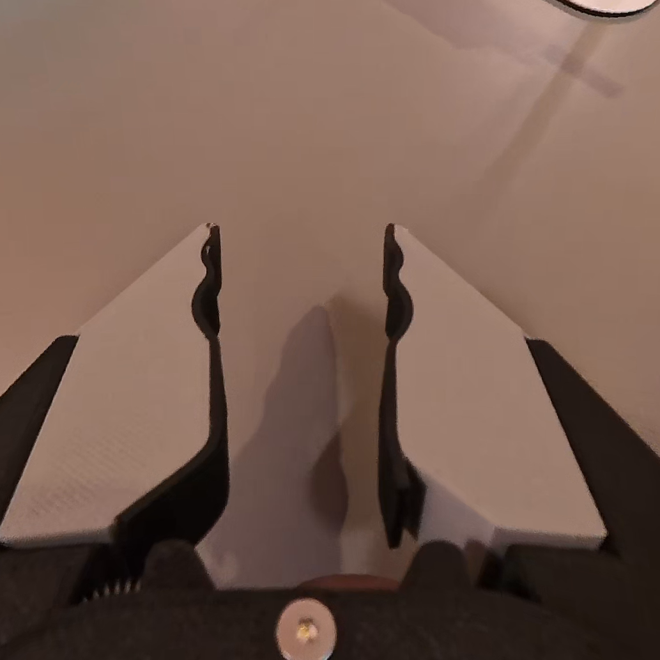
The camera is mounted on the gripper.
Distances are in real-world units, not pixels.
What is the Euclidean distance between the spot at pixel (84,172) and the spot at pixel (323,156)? 4.2 in
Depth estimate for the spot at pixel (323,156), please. 8.8 in
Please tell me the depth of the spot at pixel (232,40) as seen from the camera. 9.8 in
